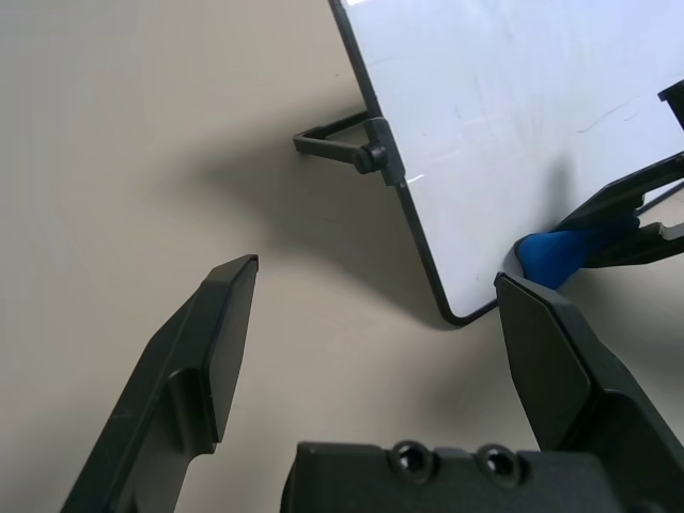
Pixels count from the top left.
[INFO] camera-nearest of the small side knob near <371, 159> and the eraser near <562, 258>: The small side knob
[INFO] further back: the spot at pixel <172, 410> or the spot at pixel <401, 229>: The spot at pixel <401, 229>
[INFO] the spot at pixel <106, 247> or the spot at pixel <432, 173> farther away: The spot at pixel <106, 247>
[INFO] the spot at pixel <387, 157> observed depth: 7.9 inches
